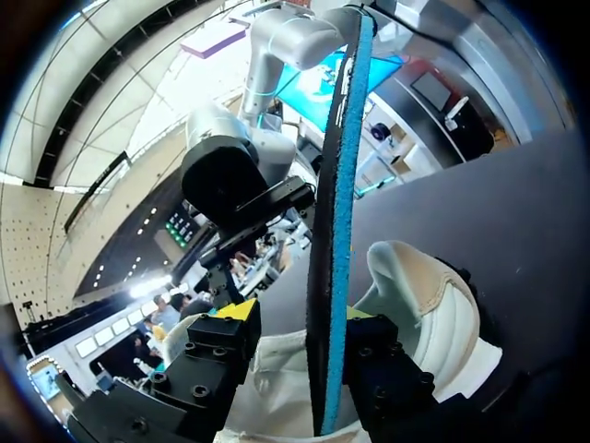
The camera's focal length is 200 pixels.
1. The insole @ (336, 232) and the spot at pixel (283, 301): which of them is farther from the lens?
spot at pixel (283, 301)
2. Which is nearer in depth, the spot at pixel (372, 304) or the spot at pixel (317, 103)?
spot at pixel (372, 304)
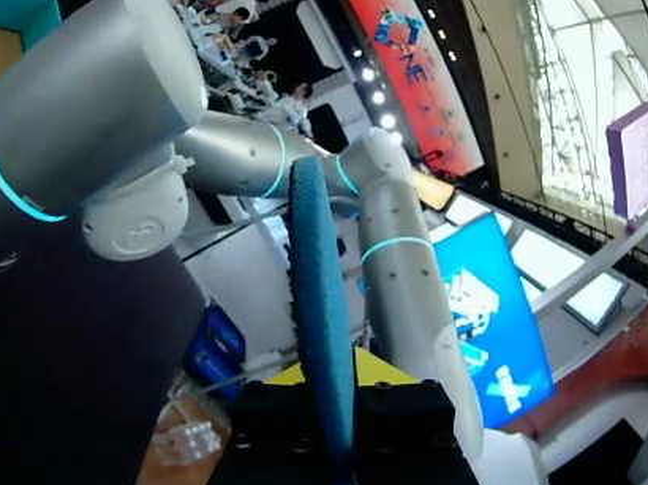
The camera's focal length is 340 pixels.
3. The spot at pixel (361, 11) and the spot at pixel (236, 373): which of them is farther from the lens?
spot at pixel (361, 11)
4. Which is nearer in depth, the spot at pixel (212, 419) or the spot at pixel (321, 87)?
spot at pixel (212, 419)
